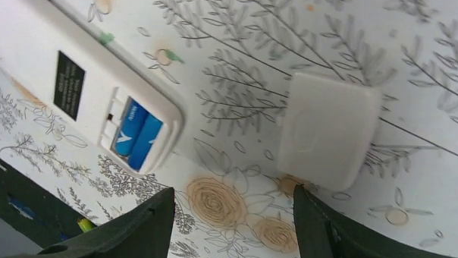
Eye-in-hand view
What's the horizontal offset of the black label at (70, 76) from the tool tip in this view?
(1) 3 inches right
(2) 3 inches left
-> 2
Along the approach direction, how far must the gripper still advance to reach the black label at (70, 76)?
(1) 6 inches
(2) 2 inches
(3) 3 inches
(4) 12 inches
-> 2
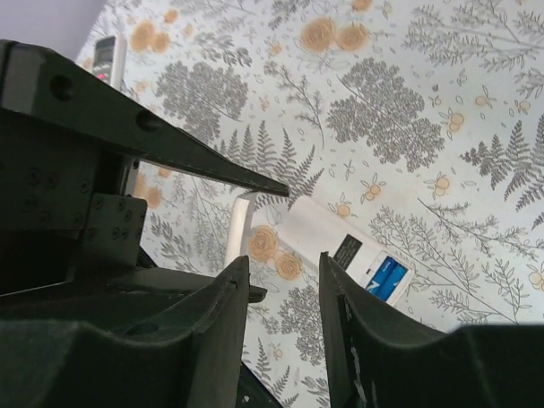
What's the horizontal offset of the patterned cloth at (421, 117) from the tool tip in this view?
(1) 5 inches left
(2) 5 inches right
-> 2
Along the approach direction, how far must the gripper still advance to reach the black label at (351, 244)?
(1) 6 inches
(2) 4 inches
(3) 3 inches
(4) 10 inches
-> 2
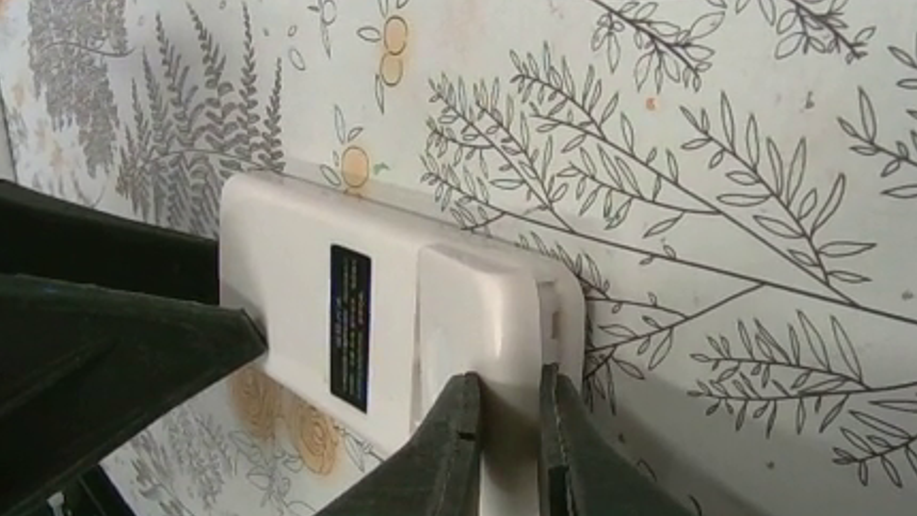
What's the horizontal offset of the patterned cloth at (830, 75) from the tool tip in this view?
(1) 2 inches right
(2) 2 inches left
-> 1
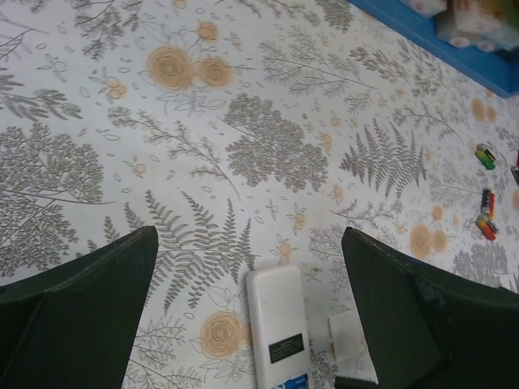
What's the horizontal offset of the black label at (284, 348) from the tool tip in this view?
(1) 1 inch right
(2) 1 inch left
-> 1
